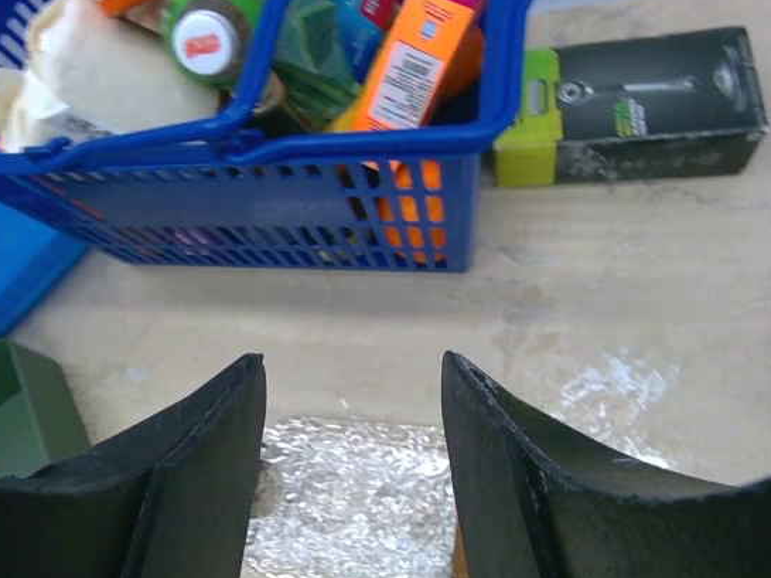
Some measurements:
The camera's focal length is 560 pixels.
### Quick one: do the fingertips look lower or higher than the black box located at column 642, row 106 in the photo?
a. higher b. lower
b

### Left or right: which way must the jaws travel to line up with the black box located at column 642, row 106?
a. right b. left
a

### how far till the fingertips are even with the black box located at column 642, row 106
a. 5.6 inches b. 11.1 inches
b

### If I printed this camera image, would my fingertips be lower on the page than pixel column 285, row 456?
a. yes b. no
b

